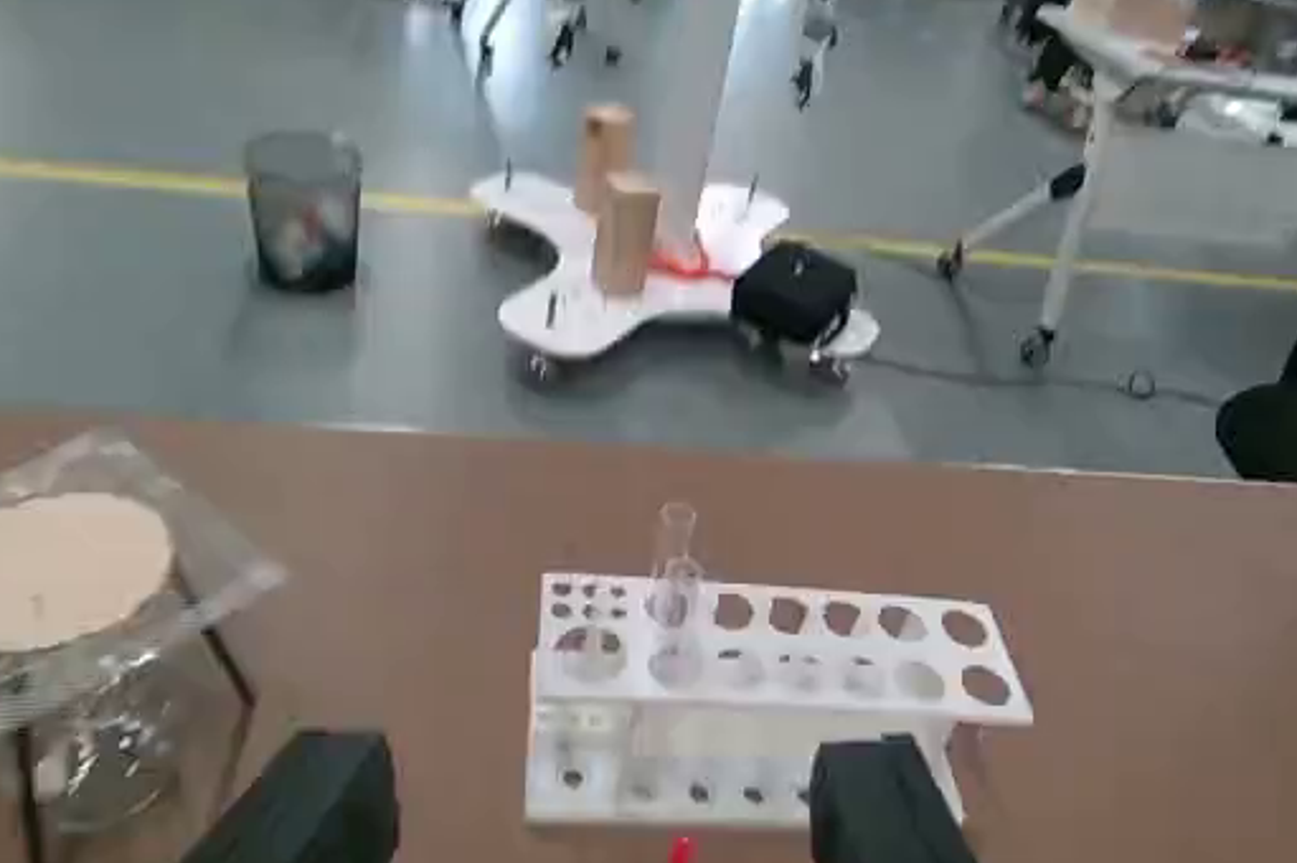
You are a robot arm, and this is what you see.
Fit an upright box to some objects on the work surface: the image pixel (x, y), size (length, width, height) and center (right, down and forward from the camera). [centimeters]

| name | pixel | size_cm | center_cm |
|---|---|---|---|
| white test tube rack | [783, 671] | [22.1, 10.9, 10.0] | [5.5, 12.6, 48.0] |

